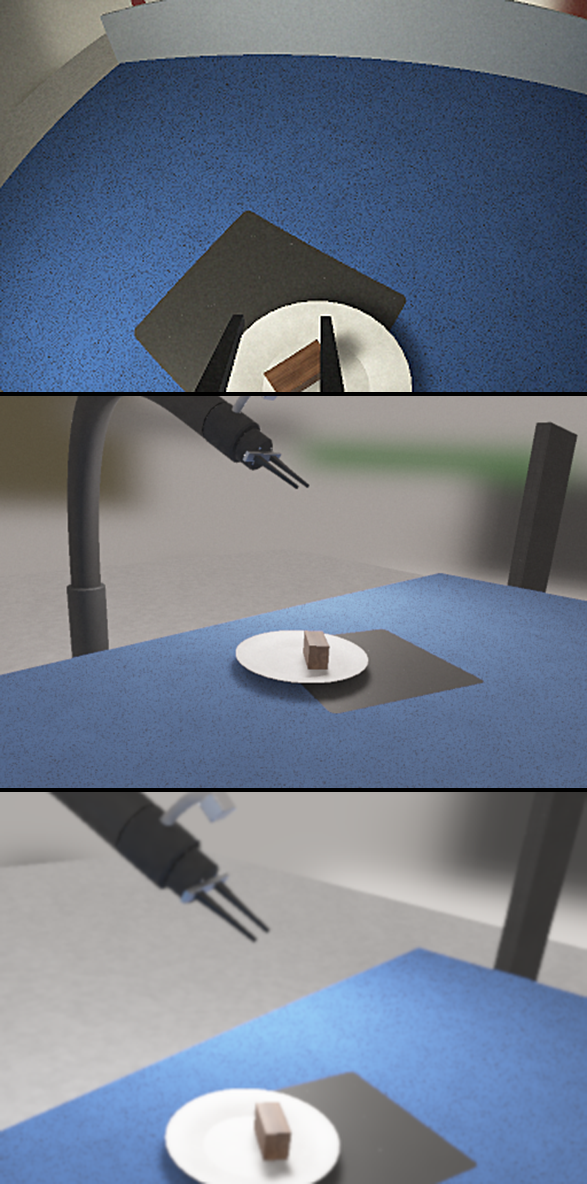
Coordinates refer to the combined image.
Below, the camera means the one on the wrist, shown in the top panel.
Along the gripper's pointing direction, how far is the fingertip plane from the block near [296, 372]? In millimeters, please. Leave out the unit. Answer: 143
